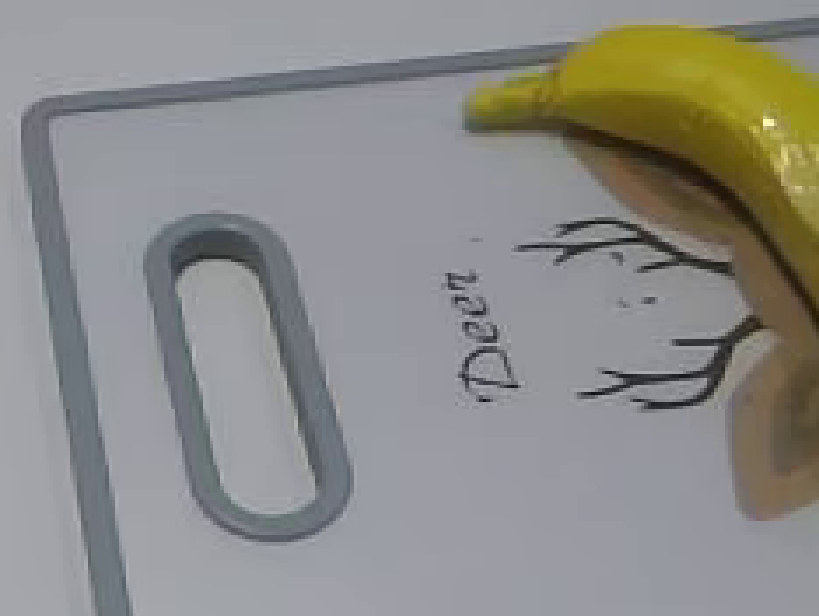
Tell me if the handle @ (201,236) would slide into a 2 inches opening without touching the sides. Yes.
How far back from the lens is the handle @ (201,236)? Around 18.7 inches.
